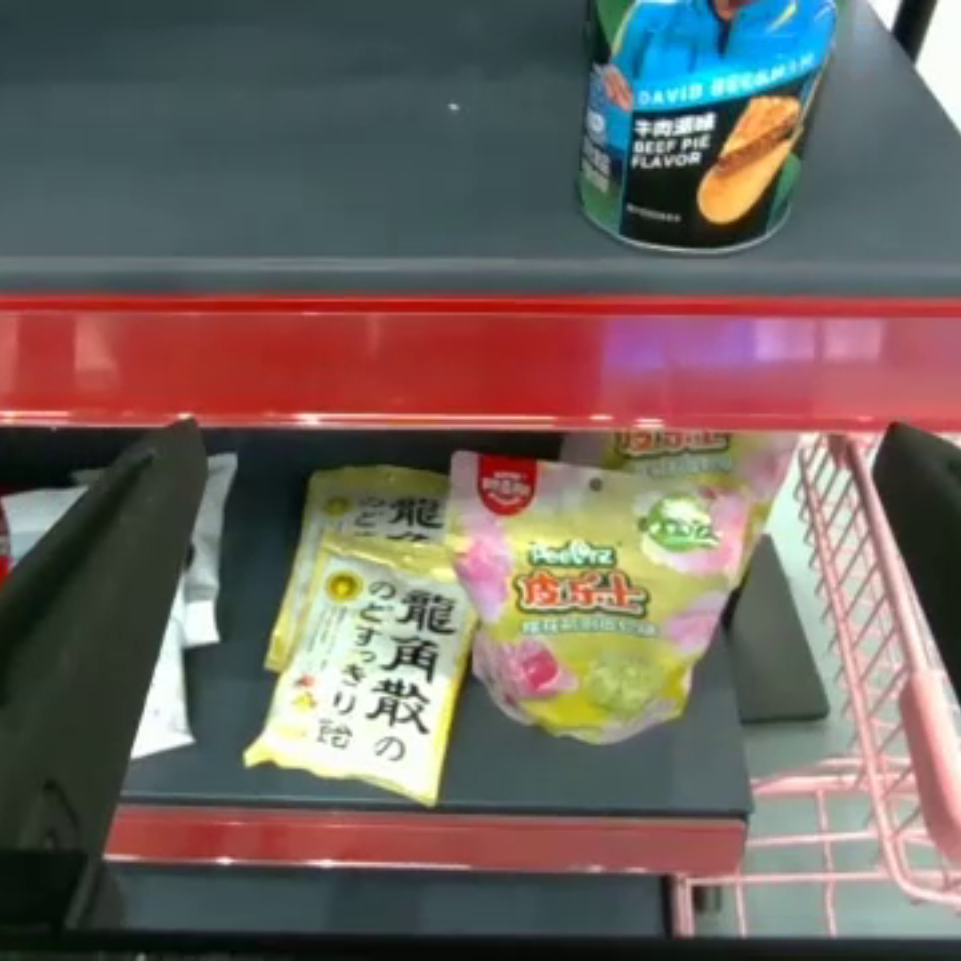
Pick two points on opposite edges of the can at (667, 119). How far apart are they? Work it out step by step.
Real size ≈ 5.8 cm
Edges: (587, 115), (805, 128)
Apparent size = √((805 - 587)² + (128 - 115)²) = 218 px
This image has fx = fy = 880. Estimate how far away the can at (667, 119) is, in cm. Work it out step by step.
Distance from the camera = focal length × real size / apparent size = 880 × 5.8 / 218 = 23.4 cm
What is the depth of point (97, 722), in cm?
8.9
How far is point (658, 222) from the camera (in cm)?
24.8
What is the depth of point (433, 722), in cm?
59.2
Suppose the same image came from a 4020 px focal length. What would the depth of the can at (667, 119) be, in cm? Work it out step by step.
Distance from the camera = focal length × real size / apparent size = 4020 × 5.8 / 218 = 107.0 cm
